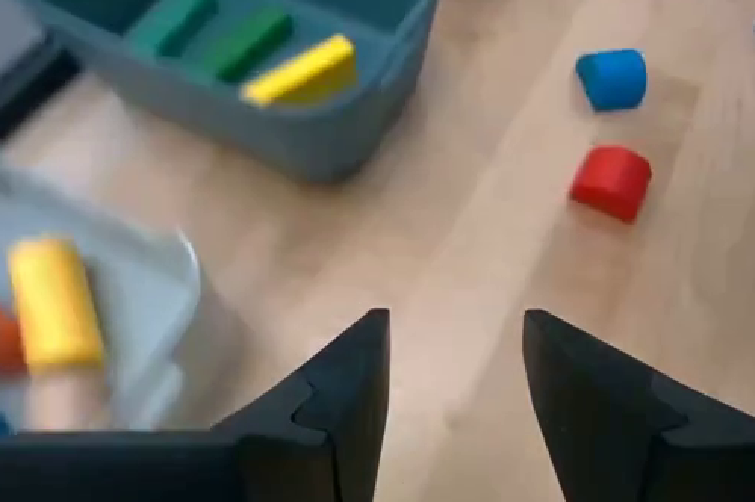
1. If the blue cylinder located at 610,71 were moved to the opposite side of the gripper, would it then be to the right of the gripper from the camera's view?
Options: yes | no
no
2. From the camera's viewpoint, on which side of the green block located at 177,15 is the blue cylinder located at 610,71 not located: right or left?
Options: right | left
left
